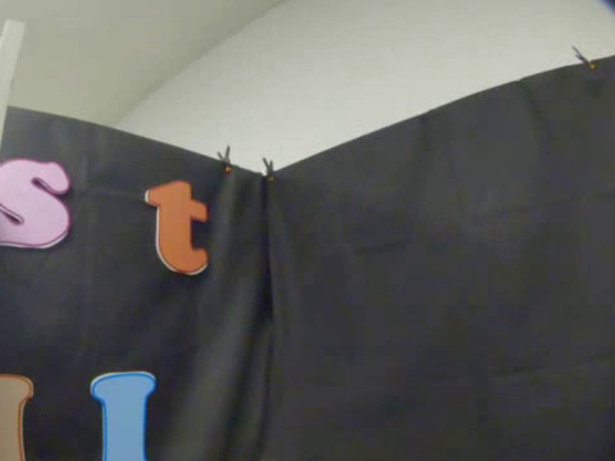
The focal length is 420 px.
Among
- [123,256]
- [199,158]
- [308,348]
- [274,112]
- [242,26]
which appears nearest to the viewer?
[123,256]

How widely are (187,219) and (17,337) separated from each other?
0.574 metres

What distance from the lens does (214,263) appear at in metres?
1.065

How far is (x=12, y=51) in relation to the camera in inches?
8.15

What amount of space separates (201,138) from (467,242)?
1.314m

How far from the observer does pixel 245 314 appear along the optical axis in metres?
1.038

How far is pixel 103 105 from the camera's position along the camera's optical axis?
2297mm

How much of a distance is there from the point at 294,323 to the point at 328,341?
0.401 feet

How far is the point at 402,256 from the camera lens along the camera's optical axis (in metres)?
0.997

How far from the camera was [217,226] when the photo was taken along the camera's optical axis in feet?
3.736

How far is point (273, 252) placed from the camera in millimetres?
1216

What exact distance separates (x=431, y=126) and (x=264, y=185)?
1.980 ft

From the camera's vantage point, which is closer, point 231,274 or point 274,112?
point 231,274

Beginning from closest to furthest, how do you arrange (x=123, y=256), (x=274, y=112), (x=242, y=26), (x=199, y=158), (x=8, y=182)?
(x=8, y=182) → (x=123, y=256) → (x=199, y=158) → (x=274, y=112) → (x=242, y=26)

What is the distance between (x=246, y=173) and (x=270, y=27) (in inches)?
42.41

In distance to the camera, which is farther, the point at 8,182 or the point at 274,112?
the point at 274,112

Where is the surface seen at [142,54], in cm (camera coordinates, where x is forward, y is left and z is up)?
(200.4, 78.1, 115.3)

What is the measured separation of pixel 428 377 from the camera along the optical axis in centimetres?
82.7

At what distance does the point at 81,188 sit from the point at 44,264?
24.9cm

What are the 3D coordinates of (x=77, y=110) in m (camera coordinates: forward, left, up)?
(2.260, 1.364, 0.942)

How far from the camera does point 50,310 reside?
67.2 centimetres

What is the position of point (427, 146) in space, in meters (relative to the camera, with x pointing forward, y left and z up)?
(1.092, -0.345, 0.259)

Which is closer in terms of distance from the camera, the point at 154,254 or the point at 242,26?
the point at 154,254
